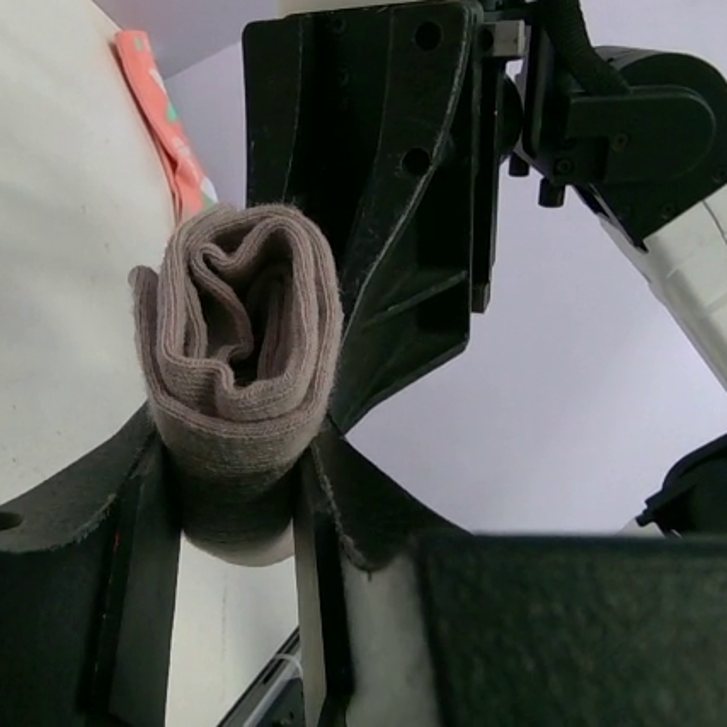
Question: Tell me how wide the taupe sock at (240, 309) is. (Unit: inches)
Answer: 1.2 in

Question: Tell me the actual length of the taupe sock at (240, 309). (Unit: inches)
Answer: 2.8 in

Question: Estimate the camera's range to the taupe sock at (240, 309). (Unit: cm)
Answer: 11.4 cm

